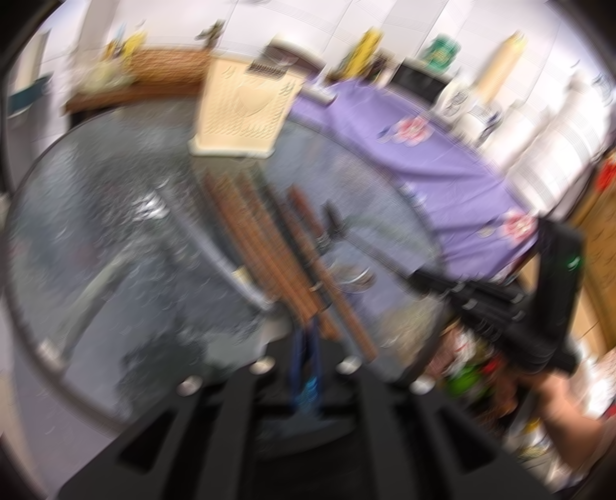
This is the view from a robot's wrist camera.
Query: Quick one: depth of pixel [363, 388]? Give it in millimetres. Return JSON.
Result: {"answer_mm": 66}
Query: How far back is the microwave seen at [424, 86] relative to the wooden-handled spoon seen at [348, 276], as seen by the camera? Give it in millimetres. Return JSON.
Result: {"answer_mm": 574}
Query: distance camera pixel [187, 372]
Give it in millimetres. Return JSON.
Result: {"answer_mm": 131}
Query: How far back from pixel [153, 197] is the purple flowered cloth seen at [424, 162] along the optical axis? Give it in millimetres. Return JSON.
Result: {"answer_mm": 551}
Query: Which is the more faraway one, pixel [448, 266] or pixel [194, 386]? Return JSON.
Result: {"answer": "pixel [448, 266]"}
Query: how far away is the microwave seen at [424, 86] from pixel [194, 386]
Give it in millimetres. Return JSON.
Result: {"answer_mm": 1302}
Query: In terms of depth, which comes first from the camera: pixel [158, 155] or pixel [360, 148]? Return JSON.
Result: {"answer": "pixel [158, 155]"}
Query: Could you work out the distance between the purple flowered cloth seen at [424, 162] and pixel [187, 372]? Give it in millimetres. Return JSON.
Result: {"answer_mm": 942}
